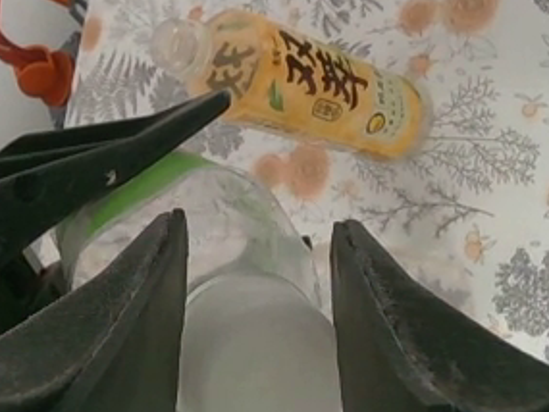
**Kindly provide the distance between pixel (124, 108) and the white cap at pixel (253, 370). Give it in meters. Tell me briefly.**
About 0.654 metres apart.

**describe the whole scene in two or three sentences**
Black gripper fingers are around a clear plastic container with a white round end and a green strip. Beyond it, a yellow-orange bottle with large dark Chinese characters lies on its side on a pale surface printed with grey plants and orange spots. Part of an orange-red object shows in the top left corner.

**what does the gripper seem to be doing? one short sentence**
It seems to be grasping or moving a clear plastic container with a white end.

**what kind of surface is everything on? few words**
A pale cloth or cover with a plant print

